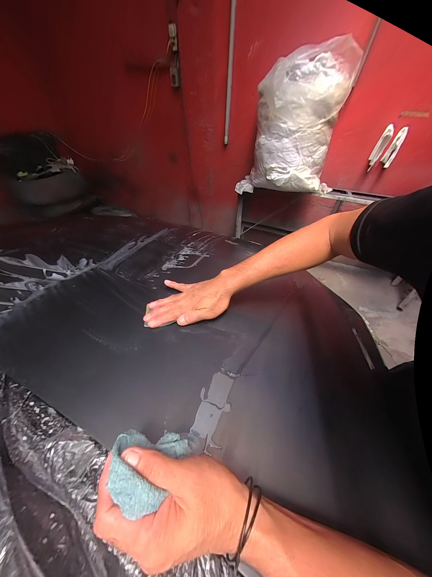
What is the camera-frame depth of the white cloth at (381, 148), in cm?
128.3
